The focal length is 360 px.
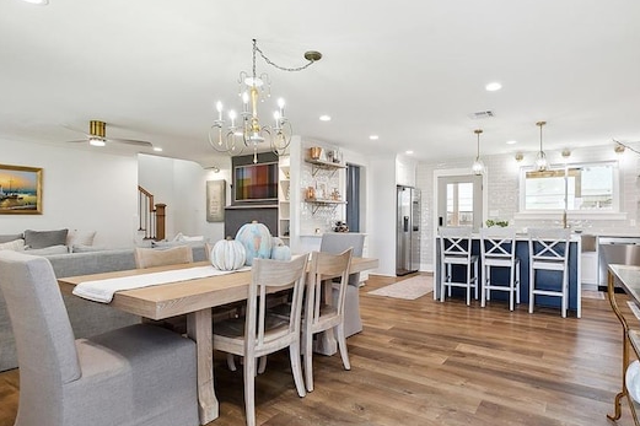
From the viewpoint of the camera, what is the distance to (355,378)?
99.6 inches

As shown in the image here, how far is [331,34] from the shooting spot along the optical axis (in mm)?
2474

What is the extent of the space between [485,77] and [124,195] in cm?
682

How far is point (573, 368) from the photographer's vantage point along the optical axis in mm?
2572

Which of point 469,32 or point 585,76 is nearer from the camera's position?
point 469,32

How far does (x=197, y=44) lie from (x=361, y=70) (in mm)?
1258

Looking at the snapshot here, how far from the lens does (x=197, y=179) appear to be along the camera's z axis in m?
9.22

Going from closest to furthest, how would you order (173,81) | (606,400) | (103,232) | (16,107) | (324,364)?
(606,400)
(324,364)
(173,81)
(16,107)
(103,232)

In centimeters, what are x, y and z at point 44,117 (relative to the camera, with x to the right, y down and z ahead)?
(-338, -118, 485)

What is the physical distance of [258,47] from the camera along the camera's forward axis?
2698 millimetres

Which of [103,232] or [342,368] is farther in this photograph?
[103,232]

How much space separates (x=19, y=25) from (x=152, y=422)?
8.55 ft

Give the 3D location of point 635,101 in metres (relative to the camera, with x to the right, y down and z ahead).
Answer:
(3.29, -1.17, 3.58)

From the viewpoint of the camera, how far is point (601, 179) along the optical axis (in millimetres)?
5902

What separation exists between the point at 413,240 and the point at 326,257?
5493 mm

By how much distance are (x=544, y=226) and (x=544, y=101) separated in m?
3.43

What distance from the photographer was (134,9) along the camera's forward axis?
229cm

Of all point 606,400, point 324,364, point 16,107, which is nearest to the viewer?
point 606,400

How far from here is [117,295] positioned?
5.86 ft

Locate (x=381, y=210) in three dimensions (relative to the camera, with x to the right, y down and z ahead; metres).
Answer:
(1.24, -0.04, 7.16)

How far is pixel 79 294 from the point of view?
1.97 metres

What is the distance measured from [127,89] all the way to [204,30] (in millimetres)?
1632

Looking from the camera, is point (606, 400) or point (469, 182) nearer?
point (606, 400)
